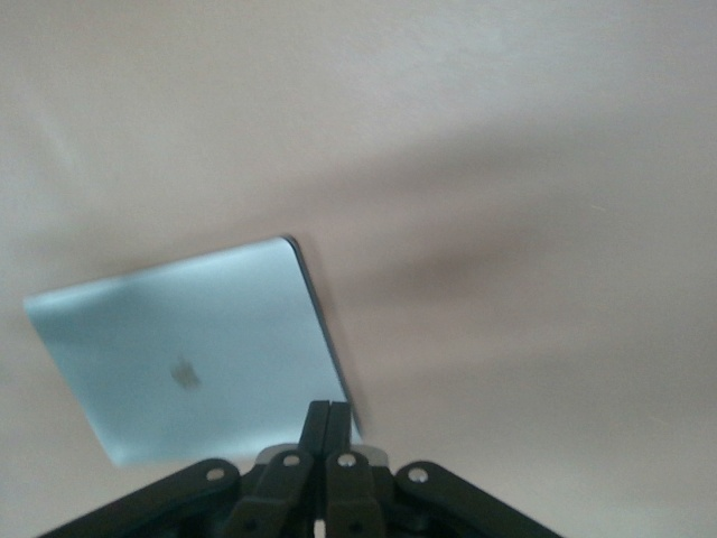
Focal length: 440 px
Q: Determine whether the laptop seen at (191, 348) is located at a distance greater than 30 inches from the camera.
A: no
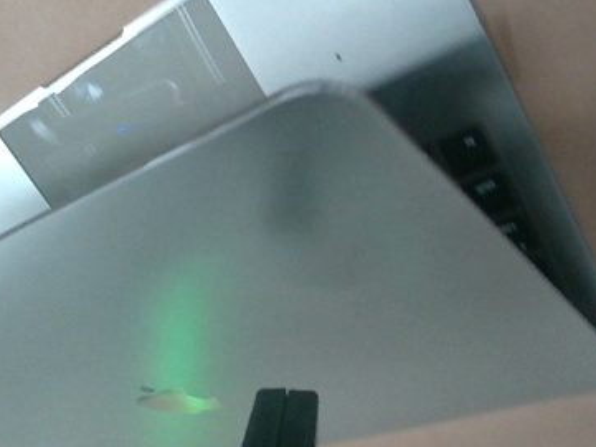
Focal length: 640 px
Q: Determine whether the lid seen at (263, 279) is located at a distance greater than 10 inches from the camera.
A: no
